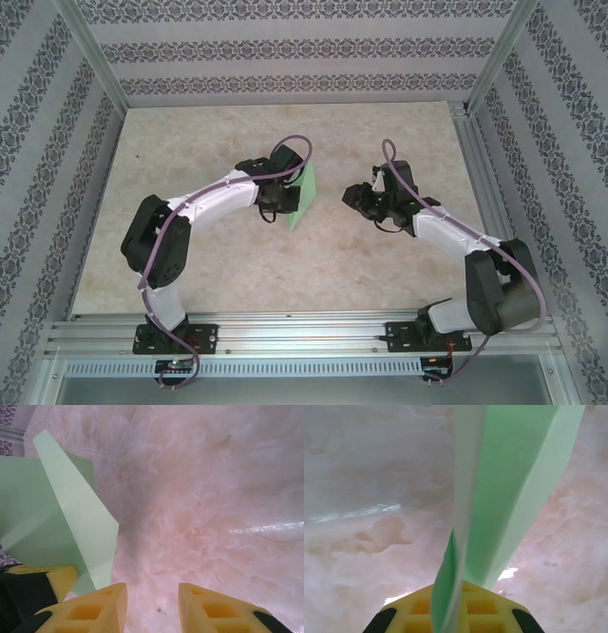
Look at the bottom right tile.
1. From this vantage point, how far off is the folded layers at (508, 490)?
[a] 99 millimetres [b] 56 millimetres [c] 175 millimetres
[c]
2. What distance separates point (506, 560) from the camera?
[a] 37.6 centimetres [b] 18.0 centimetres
[b]
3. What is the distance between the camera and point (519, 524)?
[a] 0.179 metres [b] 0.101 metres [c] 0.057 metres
[a]
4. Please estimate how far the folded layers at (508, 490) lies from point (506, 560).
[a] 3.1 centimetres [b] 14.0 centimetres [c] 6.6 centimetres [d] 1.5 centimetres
[c]
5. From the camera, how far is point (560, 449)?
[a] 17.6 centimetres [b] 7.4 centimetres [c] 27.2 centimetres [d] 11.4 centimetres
[a]
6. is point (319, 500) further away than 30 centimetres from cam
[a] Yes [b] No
[b]
